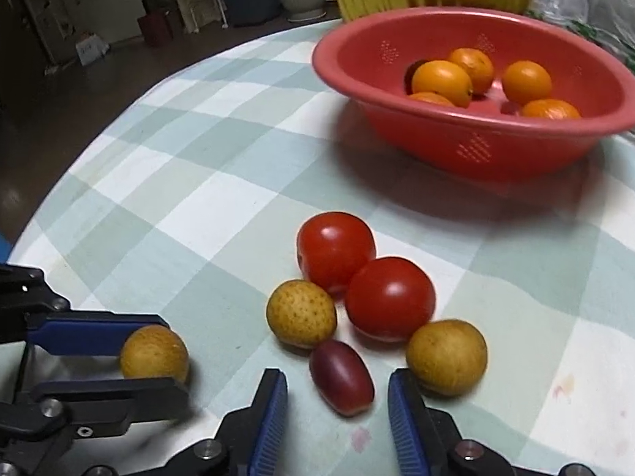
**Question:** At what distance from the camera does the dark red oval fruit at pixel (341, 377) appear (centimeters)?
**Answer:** 11.9 centimeters.

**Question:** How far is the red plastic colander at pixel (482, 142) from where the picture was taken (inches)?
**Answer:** 5.7 inches.

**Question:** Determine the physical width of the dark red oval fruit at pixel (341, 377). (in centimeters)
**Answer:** 1.8 centimeters.

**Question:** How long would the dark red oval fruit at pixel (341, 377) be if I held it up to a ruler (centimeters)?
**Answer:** 2.7 centimeters.

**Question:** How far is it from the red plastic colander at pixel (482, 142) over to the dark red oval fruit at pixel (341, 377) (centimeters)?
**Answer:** 11.3 centimeters.

